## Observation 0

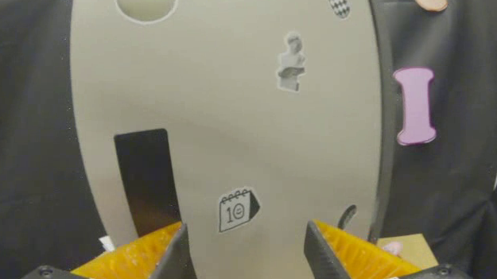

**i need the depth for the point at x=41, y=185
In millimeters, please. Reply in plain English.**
The depth is 836mm.

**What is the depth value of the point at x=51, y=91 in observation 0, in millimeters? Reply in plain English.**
The depth is 851mm.

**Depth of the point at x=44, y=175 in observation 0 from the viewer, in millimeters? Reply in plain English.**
I'd say 846mm.

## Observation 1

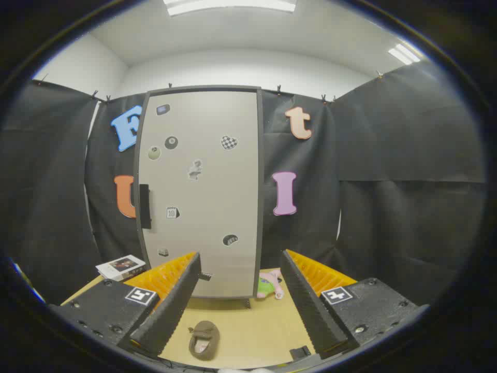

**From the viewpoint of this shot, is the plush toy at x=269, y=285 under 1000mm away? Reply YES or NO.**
YES

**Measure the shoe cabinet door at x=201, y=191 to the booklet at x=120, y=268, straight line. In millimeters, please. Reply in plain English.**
That's roughly 710mm.

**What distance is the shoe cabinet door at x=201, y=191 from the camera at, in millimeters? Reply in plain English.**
471mm.

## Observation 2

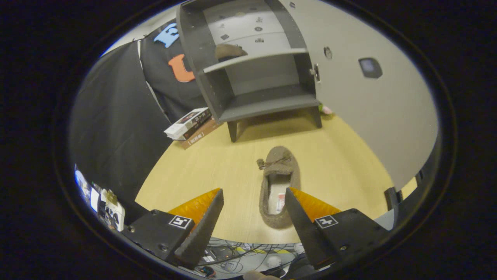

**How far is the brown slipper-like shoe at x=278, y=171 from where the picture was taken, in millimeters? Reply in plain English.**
The depth is 260mm.

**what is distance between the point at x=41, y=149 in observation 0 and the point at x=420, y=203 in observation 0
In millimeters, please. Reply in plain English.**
It's about 1582mm.

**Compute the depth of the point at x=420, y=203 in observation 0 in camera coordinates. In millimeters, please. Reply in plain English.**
That's 863mm.

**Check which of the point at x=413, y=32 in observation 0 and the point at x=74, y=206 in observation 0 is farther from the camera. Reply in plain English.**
It's the point at x=74, y=206 in observation 0.

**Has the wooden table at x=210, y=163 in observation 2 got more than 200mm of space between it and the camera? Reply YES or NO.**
YES

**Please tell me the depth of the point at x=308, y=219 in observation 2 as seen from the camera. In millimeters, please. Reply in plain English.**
I'd estimate 76mm.

